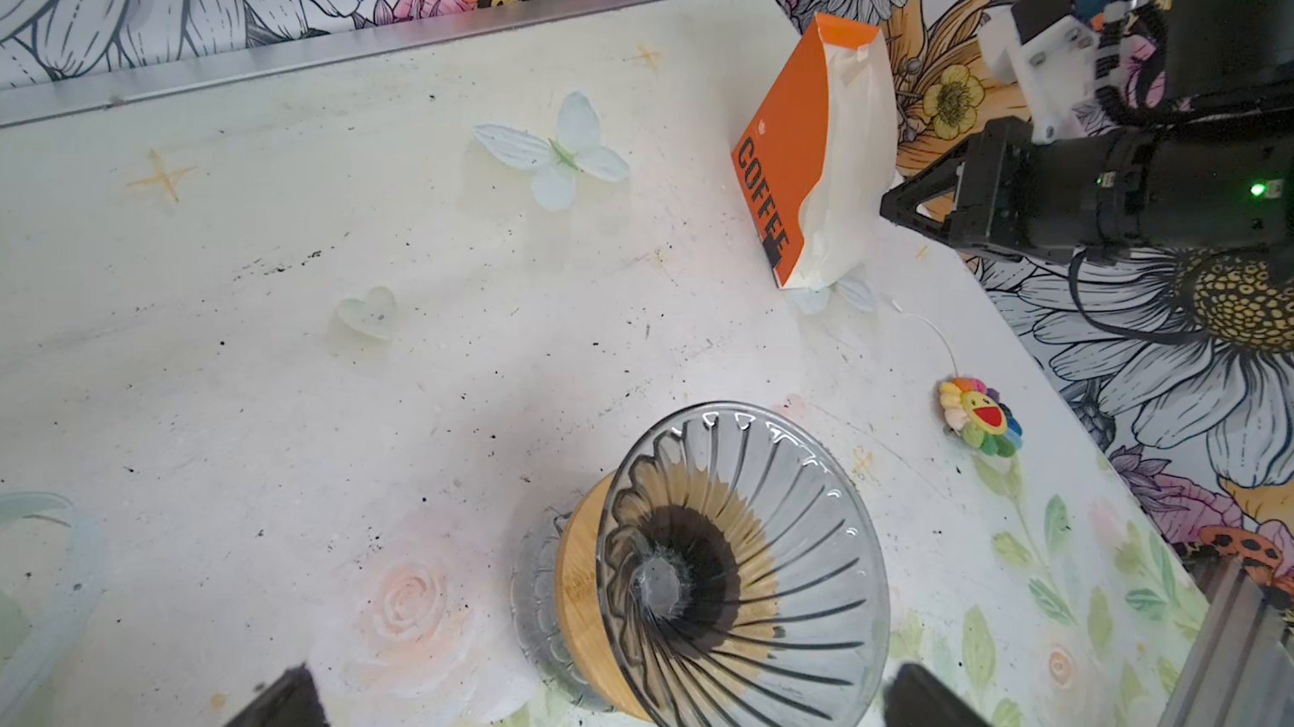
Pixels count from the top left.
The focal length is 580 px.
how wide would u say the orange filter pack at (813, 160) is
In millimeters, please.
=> 118
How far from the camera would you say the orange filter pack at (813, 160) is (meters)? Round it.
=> 0.40
